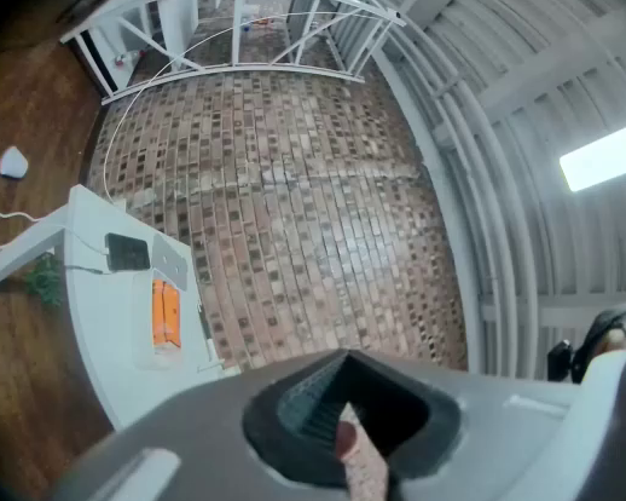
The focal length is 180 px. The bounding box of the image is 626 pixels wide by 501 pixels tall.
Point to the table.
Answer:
(97,341)

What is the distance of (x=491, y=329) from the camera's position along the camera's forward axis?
1.062 m

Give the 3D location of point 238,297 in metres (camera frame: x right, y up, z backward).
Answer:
(-0.326, -0.198, -0.758)

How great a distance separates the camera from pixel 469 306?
1.091 metres

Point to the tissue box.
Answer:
(163, 314)

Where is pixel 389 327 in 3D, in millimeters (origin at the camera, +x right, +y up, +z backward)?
(423, -429, -904)

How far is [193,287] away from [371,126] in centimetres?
142.0

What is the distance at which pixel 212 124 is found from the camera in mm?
845

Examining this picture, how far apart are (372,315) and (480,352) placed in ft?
4.242

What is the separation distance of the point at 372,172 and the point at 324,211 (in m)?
0.432

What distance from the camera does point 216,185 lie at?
0.808 m

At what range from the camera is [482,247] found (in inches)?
44.68

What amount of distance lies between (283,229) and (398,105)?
1501mm

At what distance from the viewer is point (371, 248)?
0.949 m

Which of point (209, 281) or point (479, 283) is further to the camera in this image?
point (479, 283)

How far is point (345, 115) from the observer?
42.26 inches

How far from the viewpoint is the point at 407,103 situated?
4.213ft

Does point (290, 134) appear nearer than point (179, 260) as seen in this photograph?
No

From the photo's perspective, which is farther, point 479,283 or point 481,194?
point 479,283
